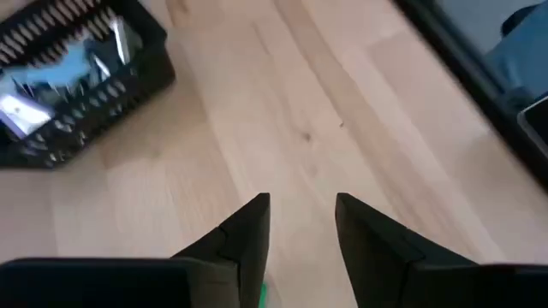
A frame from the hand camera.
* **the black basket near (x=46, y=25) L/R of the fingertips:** left
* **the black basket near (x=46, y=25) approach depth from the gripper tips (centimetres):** 15.5
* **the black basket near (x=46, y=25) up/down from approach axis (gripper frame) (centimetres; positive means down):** -8.1
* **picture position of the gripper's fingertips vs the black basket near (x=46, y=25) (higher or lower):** lower
